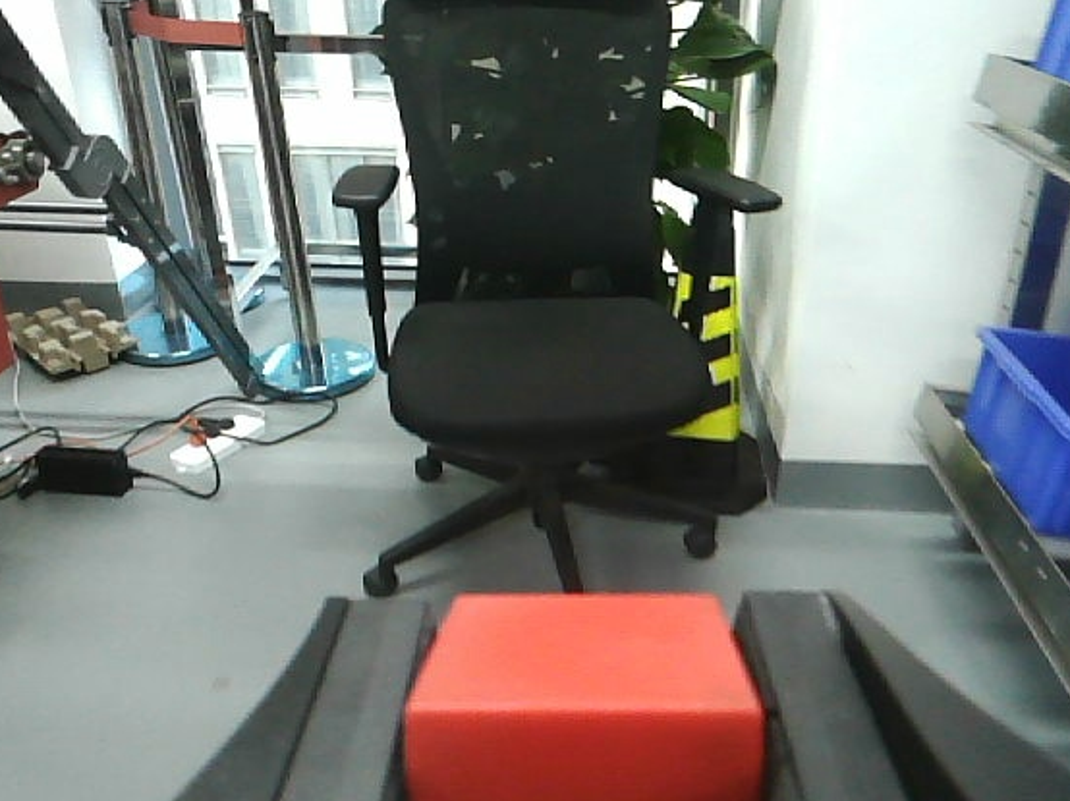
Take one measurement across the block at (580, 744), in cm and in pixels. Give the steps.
Physical span ≈ 3.2 cm
Endpoints: (406, 744), (763, 744)
Span in the image = 763 − 406 = 357 px
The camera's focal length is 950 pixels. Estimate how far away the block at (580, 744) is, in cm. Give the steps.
Depth = focal length × physical span / span in the image = 950 × 3.2 / 357 = 8.5 cm
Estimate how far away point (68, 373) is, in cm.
238.8
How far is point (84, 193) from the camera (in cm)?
158.1
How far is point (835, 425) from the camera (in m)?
1.80
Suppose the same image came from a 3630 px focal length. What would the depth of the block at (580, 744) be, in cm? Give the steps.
Depth = focal length × physical span / span in the image = 3630 × 3.2 / 357 = 32.5 cm
